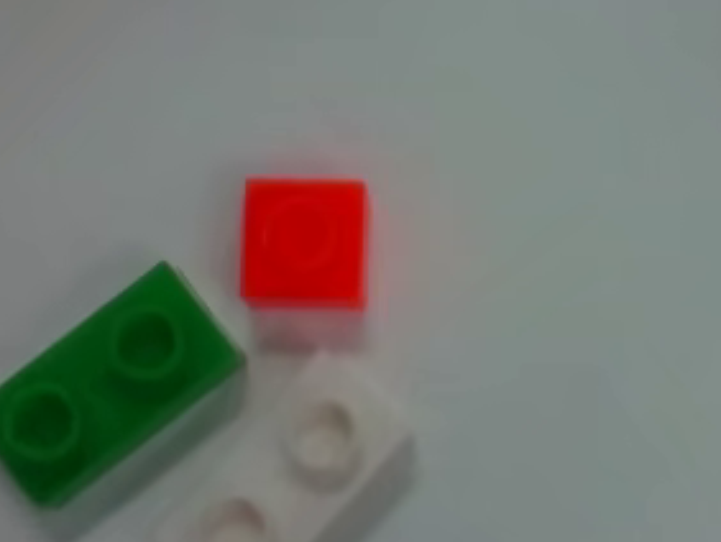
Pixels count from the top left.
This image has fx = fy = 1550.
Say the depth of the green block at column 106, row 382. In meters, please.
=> 0.194
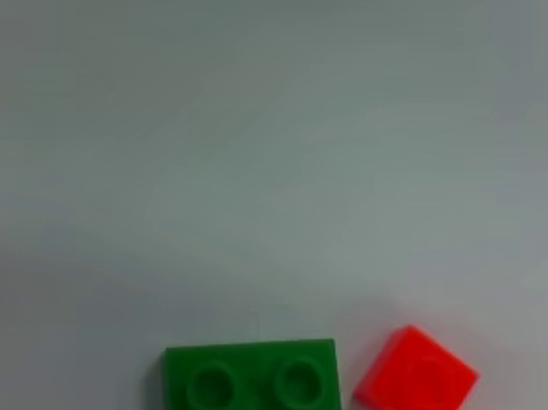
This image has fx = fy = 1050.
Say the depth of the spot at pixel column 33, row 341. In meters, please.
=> 0.193
